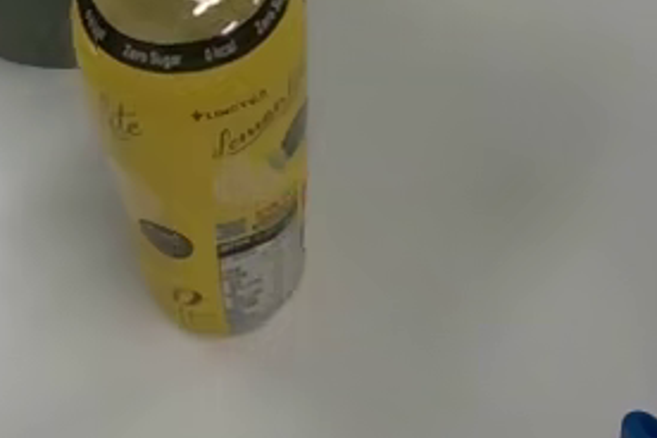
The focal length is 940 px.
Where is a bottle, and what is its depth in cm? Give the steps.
Position in the image: (191, 53)
Edge pixels: (83, 76), (302, 70)
Span in the image = √((302 - 83)² + (76 - 70)²) = 219 px
True span ≈ 5.7 cm
Distance = focal length · true span / span in the image = 940 · 5.7 / 219 = 24.5 cm
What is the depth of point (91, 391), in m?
0.352
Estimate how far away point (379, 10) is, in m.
0.448
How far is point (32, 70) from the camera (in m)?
0.434
